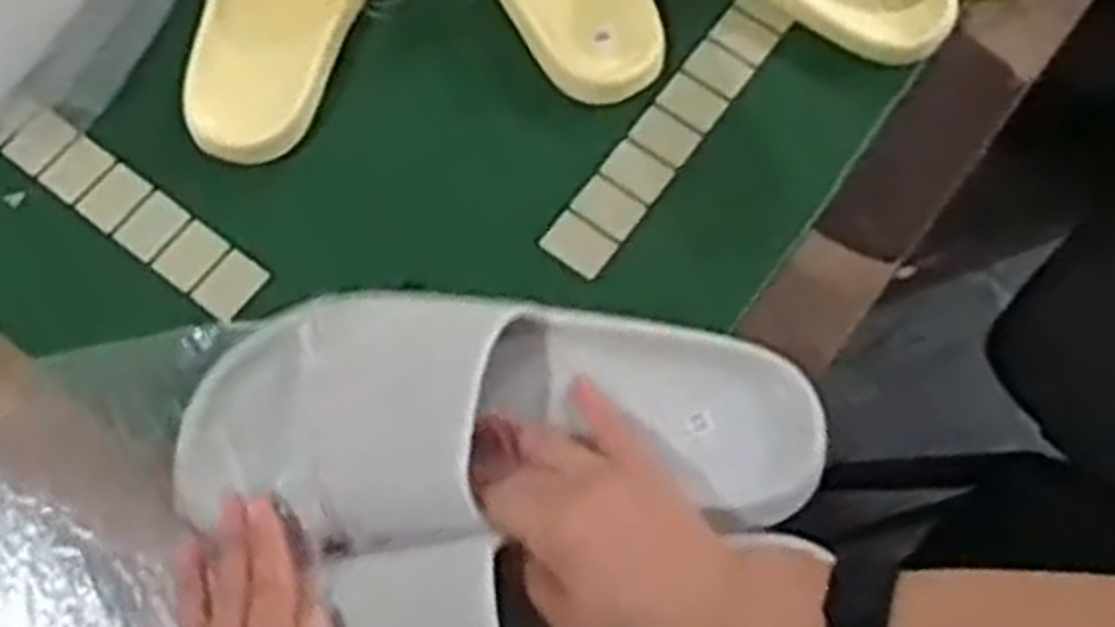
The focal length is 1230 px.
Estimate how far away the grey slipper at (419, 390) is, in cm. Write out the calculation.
Opposite edges: (179, 422), (826, 422)
True span across the view ≈ 28.1 cm
Span in the image = 826 - 179 = 647 px
Distance = focal length × true span / span in the image = 1230 × 28.1 / 647 = 53.4 cm
